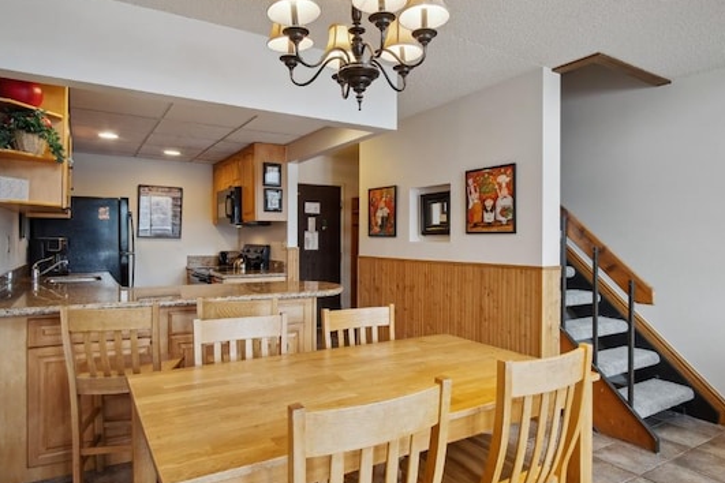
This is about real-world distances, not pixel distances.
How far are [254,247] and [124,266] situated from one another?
1327mm

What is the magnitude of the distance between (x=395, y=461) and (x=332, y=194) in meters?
5.56

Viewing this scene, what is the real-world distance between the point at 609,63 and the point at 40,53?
3.29m

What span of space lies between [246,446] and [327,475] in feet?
0.72

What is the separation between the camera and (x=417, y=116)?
14.3ft

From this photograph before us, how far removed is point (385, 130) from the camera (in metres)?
3.36

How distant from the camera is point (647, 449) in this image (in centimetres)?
274

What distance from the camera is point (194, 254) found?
5.82 m

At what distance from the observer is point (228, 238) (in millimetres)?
6007

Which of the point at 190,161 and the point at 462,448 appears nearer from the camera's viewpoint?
the point at 462,448

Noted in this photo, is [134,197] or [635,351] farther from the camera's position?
[134,197]

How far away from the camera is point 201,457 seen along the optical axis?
44.9 inches

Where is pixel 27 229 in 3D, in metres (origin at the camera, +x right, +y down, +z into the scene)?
(-3.07, -0.11, 4.48)

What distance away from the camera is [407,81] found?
3439 millimetres

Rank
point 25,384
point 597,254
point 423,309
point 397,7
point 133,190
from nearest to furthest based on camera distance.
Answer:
point 397,7
point 25,384
point 597,254
point 423,309
point 133,190

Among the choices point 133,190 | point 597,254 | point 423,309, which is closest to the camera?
point 597,254

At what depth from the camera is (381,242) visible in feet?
15.9

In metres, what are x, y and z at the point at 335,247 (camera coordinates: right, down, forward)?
(-0.37, 0.08, 6.50)

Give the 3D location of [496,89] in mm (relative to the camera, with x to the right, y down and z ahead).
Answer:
(1009, -1146, 3502)

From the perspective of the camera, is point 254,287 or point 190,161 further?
point 190,161

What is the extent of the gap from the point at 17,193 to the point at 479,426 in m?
2.63

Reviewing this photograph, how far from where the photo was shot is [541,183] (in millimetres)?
3138

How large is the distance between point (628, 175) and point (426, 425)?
3423 millimetres
